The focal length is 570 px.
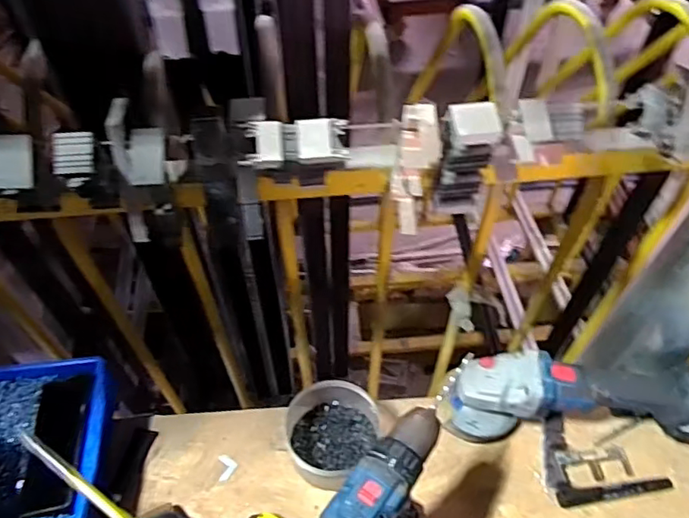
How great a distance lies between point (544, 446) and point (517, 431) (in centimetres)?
3.7

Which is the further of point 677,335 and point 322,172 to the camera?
point 677,335

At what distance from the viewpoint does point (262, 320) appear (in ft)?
3.833

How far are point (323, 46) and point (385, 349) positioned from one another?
3.215 feet

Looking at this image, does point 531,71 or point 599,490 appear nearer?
point 599,490

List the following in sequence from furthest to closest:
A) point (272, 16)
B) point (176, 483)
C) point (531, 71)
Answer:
point (531, 71) → point (272, 16) → point (176, 483)

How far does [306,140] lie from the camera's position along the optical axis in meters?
0.580

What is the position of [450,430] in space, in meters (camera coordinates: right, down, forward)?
(0.135, 0.219, 0.712)

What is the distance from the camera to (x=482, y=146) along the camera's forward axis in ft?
1.997

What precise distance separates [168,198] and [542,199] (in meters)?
1.487

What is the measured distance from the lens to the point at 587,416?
75.5 cm

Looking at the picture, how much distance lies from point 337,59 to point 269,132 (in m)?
0.258

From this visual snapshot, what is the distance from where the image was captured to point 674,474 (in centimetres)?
69.9

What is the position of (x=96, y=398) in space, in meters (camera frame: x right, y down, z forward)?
(-0.298, 0.169, 0.674)

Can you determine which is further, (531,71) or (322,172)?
(531,71)

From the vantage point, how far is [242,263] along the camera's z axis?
3.375 feet

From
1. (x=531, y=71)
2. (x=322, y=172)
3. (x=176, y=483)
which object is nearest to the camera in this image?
(x=322, y=172)

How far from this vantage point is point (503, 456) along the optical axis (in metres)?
0.708

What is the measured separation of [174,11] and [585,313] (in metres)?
0.889

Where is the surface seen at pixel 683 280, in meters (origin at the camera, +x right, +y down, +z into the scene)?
(0.381, 0.027, 0.650)

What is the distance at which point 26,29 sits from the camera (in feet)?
2.230

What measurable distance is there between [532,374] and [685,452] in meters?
0.242

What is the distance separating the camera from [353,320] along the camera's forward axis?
1695 mm
